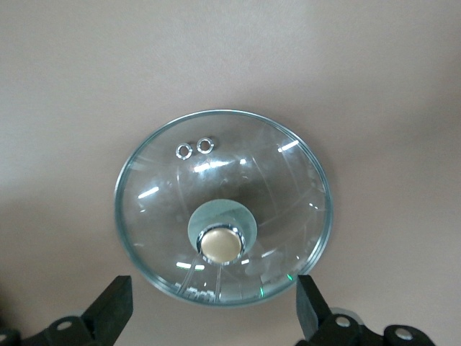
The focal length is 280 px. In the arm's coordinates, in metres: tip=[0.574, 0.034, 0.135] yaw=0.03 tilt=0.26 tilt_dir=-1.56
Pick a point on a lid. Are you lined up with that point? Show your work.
Lid: pixel (225, 208)
Where the gripper would land: (223, 189)
Gap right in the image ≈ 0.002 m
Gap up in the image ≈ -0.010 m
Image right, in the arm's axes = (cos(yaw), sin(yaw)) = (cos(0.03), sin(0.03)) = (1.000, 0.030)
Image up, in the arm's axes = (-sin(yaw), cos(yaw)) = (-0.030, 1.000)
Move = gap right × image right + gap up × image up = 0.002 × (1.000, 0.030) + (-0.010) × (-0.030, 1.000) = (0.002, -0.010) m
Goal = tip + move = (0.574, 0.034) + (0.002, -0.010) = (0.576, 0.024) m
Distance to move = √(0.002² + (-0.010)²) = 0.010 m
Lined up (within 0.02 m)? 0.010 < 0.02, so yes
